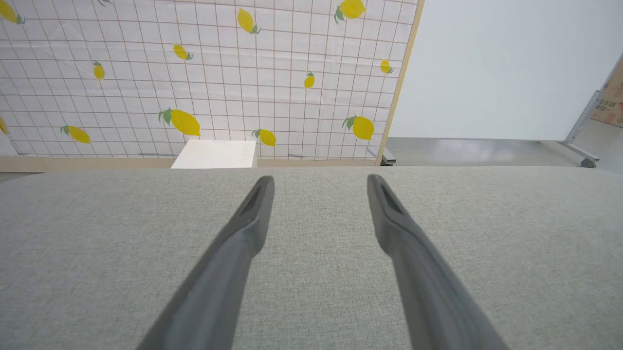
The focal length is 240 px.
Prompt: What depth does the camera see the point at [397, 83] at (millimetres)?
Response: 776 millimetres

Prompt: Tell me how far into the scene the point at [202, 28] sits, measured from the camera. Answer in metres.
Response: 0.629 metres

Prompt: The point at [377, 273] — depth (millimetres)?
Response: 198 millimetres

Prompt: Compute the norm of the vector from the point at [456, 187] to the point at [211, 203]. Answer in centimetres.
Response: 31.4 centimetres

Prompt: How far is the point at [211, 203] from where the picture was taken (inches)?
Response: 10.3 inches

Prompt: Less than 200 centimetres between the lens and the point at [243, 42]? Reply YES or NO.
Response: YES

